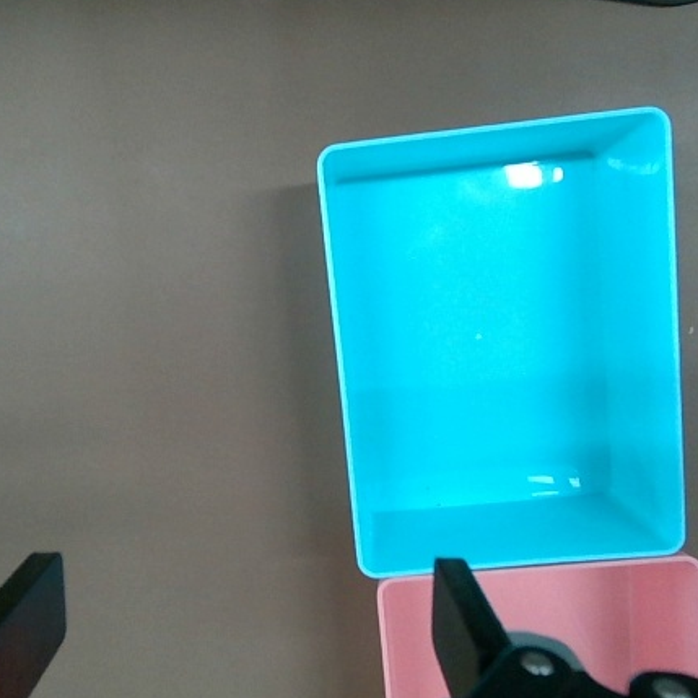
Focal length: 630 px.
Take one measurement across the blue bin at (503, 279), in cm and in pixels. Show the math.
True span ≈ 26.1 cm
Edges: (337, 356), (678, 329)
Apparent span = sqrt((678 - 337)^2 + (356 - 329)^2) = 342 px
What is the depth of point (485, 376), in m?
0.55
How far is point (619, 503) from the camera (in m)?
0.54
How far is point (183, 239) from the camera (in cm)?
55.4
